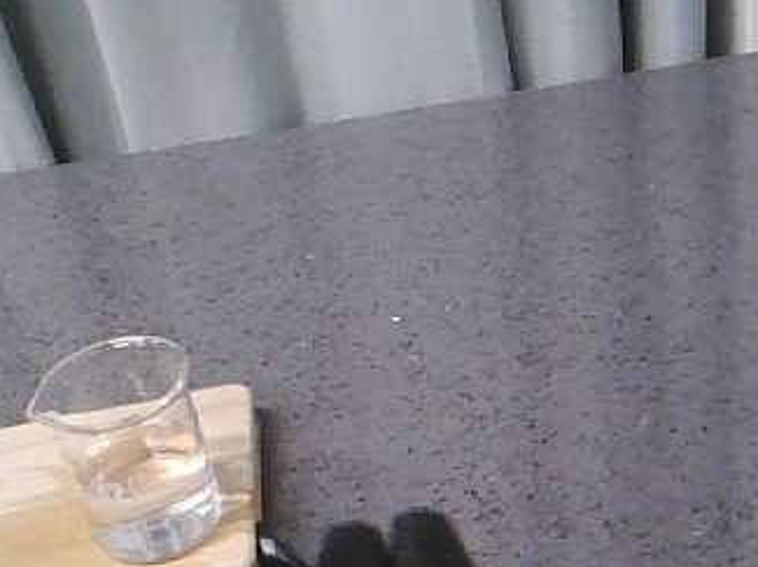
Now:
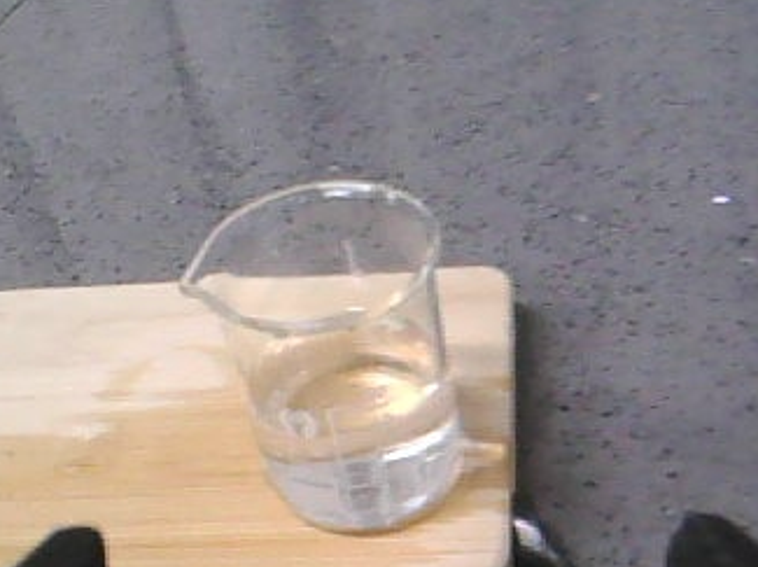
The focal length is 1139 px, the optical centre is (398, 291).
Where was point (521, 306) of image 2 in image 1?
[262, 408]
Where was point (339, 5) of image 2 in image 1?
[114, 204]
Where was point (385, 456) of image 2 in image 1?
[171, 511]
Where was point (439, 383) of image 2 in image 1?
[201, 459]
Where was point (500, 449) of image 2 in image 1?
[246, 496]
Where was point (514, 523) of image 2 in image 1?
[258, 540]
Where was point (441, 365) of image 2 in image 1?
[200, 447]
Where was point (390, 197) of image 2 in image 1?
[155, 342]
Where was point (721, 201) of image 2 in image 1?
[396, 320]
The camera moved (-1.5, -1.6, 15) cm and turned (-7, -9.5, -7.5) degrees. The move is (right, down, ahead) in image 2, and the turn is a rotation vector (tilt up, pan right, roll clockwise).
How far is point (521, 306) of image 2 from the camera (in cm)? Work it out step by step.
In image 1: (262, 408)
Lens distortion: small
Corrected for the turn = (262, 408) rotated by (7, 9.5, 7.5) degrees = (447, 262)
Shift in x = 447 - 521 = -74 px
Pixels from centre = 447 - 398 = 49 px
Depth = (focal length * move right - pixels from centre * move ahead) / shift = (1139 * (-1.5) - 49 * 15) / (-74) = (-1708.5 - 735) / (-74) = -2443.5 / (-74) = 33.0 cm
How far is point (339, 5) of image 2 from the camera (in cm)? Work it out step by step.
In image 1: (114, 204)
Lens distortion: small
Corrected for the turn = (114, 204) rotated by (7, 9.5, 7.5) degrees = (327, 42)
Shift in y = 42 - 5 = 37 px
Pixels from centre = 42 - 291 = -249 px
Depth = (focal length * move down - pixels from centre * move ahead) / shift = (1139 * (-1.6) - (-249) * 15) / 37 = (-1822.4 - (-3735)) / 37 = 1912.6 / 37 = 51.7 cm
